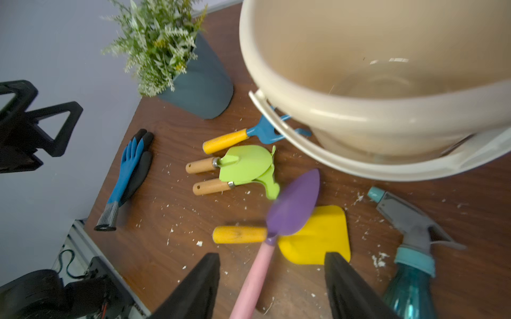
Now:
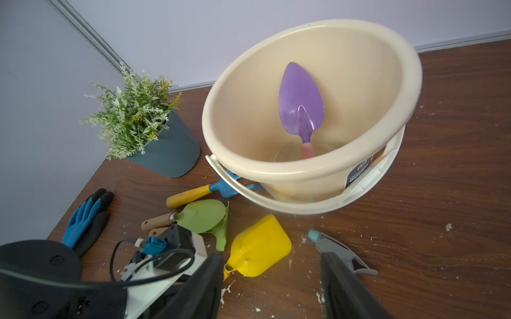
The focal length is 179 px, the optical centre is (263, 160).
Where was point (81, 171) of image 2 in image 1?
[122, 111]
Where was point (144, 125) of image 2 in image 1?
[170, 54]
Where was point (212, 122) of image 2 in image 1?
[253, 34]
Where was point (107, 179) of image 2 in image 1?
[146, 119]
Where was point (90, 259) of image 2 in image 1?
[144, 192]
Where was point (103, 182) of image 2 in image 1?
[143, 122]
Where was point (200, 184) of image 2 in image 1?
[236, 127]
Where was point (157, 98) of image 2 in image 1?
[180, 16]
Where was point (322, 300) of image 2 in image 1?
[379, 264]
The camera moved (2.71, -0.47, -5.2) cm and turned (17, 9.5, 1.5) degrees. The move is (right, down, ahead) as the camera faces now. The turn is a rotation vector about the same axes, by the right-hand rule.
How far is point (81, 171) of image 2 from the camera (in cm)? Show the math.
In image 1: (122, 111)
Lens distortion: small
Without the rotation = (122, 111) rotated by (-17, -9.5, -1.5) degrees = (72, 167)
Shift in x = 72 - 81 = -9 px, too small to triangulate
Depth ≈ 57.3 cm
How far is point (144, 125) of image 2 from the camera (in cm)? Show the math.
In image 1: (170, 54)
Lens distortion: small, but non-square pixels can throw off triangulation
Depth ≈ 34.5 cm
